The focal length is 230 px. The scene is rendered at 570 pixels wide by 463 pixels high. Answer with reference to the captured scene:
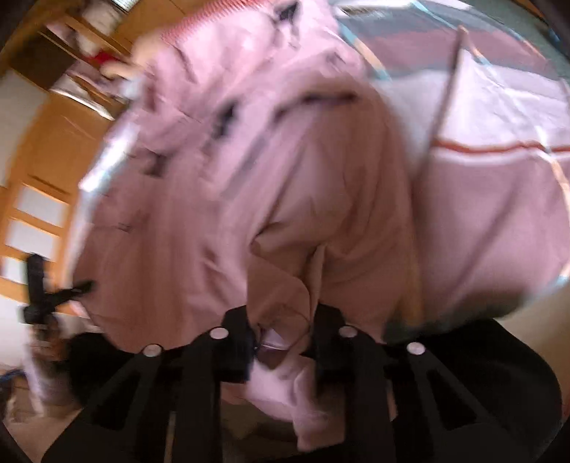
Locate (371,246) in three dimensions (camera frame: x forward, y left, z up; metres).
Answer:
(0.107, -0.043, -0.007)

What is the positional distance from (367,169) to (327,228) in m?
0.039

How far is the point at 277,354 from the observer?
0.083 meters

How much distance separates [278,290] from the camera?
0.290 ft

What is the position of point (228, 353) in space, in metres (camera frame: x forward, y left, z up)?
(0.067, 0.019, -0.041)

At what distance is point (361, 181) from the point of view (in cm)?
11.0

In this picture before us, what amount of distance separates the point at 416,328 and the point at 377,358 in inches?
2.59

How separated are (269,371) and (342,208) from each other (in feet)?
0.263

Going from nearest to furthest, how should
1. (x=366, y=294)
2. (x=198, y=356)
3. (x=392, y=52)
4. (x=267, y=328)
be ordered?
(x=198, y=356), (x=267, y=328), (x=366, y=294), (x=392, y=52)

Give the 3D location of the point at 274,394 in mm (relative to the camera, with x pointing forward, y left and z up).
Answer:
(77, 4, -68)

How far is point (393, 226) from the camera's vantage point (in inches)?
4.29

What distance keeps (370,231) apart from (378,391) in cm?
7.9

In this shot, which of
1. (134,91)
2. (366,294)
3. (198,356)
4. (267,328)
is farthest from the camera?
(134,91)

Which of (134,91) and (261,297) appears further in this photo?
(134,91)

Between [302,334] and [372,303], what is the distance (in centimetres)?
4.3

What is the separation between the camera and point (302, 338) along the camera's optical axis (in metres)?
0.083

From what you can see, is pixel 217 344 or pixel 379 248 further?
pixel 379 248

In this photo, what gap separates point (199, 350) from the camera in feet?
0.212

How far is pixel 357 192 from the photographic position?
0.109 metres

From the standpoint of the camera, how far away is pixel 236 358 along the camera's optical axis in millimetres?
65

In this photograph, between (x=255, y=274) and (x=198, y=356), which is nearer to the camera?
(x=198, y=356)

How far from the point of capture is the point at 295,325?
0.085 m
